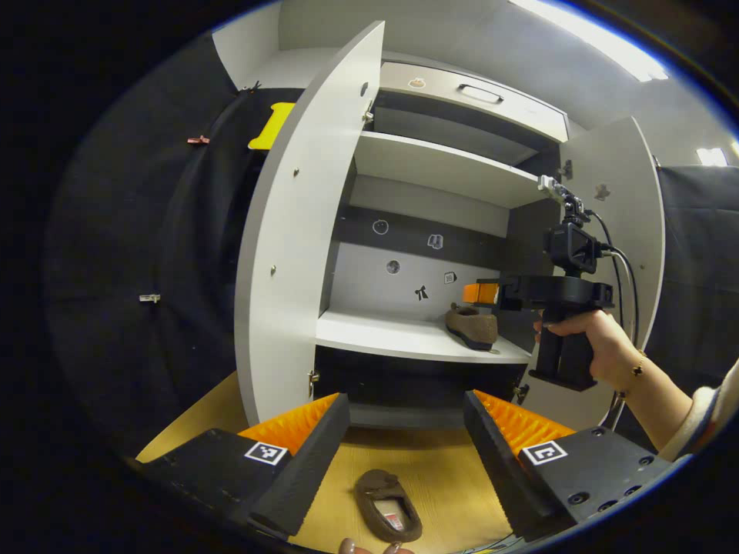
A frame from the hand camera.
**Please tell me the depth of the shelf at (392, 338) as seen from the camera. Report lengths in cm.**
50.5 centimeters.

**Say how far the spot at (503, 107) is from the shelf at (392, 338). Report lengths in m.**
0.698 meters.

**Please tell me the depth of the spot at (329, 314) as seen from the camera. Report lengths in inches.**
24.6 inches.

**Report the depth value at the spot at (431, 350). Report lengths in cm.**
45.8 centimeters.

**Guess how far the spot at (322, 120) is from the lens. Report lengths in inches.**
8.4 inches.

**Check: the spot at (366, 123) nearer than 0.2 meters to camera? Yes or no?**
No.

